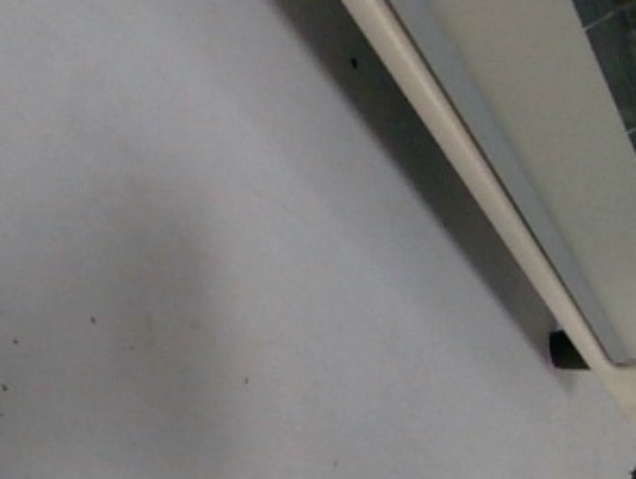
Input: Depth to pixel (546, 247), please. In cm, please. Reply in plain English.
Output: Estimated at 28.7 cm.
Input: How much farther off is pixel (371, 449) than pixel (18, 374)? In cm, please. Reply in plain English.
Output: Something like 11.0 cm.
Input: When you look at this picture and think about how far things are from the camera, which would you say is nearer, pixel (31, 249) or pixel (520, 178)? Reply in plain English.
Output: That's pixel (31, 249).
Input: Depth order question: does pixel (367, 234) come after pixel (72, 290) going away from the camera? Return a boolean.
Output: true
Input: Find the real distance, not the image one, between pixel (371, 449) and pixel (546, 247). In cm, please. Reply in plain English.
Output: My estimate is 9.0 cm.
